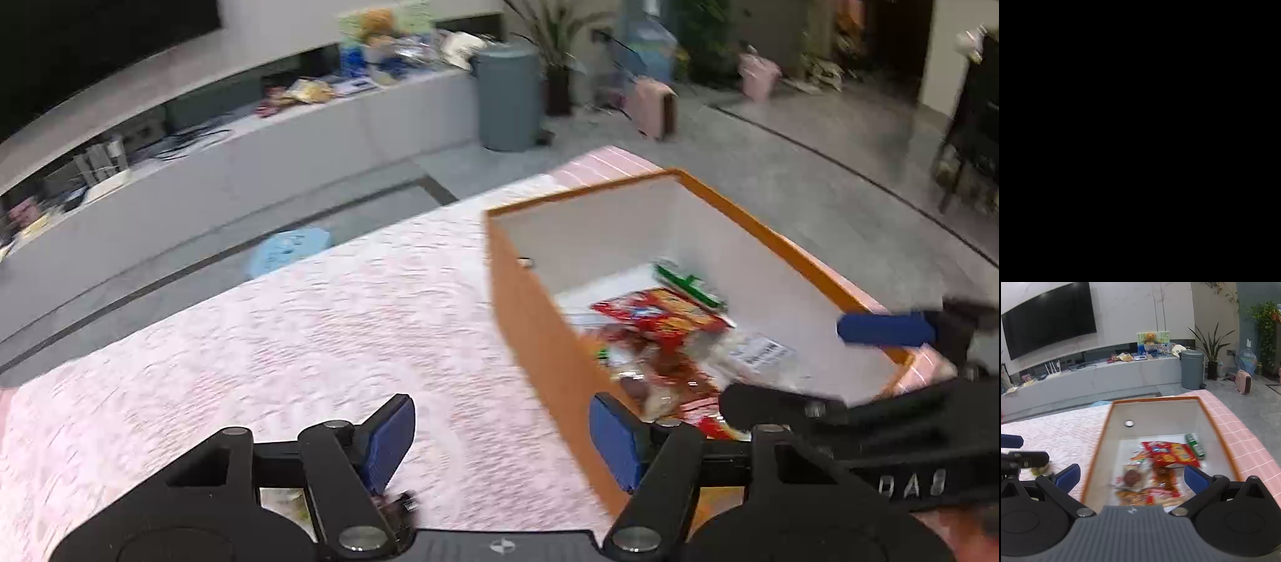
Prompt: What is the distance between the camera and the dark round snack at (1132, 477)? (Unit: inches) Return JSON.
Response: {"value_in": 12.4}

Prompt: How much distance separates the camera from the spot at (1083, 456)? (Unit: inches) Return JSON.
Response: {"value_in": 16.2}

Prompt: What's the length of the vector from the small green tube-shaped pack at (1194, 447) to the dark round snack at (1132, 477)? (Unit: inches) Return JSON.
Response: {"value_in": 6.6}

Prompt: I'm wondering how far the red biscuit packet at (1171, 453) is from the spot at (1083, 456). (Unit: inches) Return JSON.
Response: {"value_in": 9.2}

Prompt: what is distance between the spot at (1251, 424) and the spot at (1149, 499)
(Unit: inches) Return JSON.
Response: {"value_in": 49.2}

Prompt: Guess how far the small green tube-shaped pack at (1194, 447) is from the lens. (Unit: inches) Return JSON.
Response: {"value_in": 14.8}

